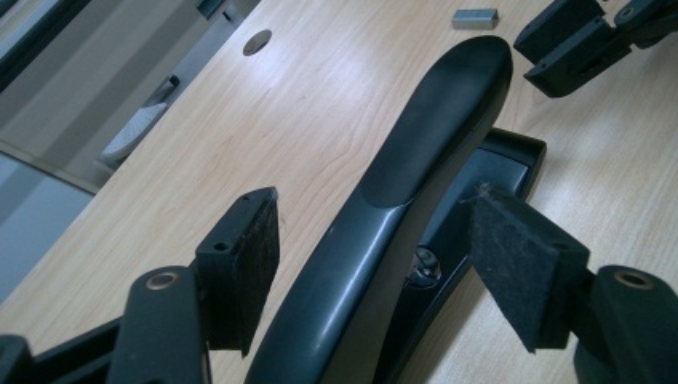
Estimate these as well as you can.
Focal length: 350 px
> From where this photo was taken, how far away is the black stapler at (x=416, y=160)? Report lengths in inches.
5.5in
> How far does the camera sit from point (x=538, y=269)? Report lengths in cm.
7.2cm
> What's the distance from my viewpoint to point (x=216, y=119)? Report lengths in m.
0.427m
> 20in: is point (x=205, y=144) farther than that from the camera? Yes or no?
no
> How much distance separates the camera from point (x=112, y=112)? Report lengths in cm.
133.2cm
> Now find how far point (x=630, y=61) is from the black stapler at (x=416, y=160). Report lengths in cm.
18.2cm
